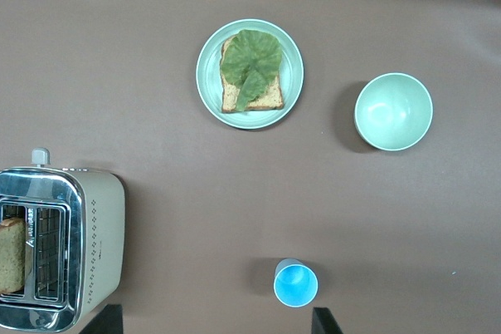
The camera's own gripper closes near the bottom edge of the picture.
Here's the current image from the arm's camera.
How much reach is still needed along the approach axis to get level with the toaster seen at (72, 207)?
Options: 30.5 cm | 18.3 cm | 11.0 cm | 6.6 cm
30.5 cm
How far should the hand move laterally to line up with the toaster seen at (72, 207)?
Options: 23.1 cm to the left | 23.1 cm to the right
23.1 cm to the left
